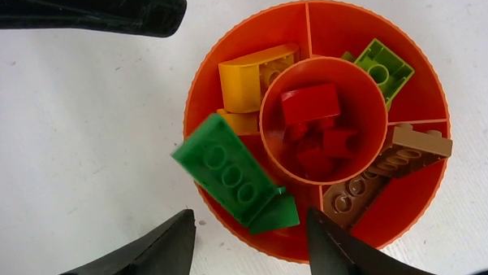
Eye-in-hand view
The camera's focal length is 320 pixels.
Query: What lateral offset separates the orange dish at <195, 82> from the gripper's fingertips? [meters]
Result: Seen from the wrist camera, the orange dish at <195, 82> is offset from the fingertips by 0.03 m to the left.
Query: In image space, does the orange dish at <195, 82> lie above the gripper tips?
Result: Yes.
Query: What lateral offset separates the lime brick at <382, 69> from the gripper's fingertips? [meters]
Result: Seen from the wrist camera, the lime brick at <382, 69> is offset from the fingertips by 0.08 m to the right.
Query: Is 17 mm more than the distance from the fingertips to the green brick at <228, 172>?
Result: no
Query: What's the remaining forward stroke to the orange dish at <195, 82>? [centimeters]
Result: For the fingertips to be even with the orange dish at <195, 82>, the arm must advance 7 cm.
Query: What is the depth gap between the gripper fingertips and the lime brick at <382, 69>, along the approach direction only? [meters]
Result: The along-axis distance from the fingertips to the lime brick at <382, 69> works out to 0.09 m.
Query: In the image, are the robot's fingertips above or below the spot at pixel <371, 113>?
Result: The robot's fingertips appear below the spot at pixel <371, 113> in the image.
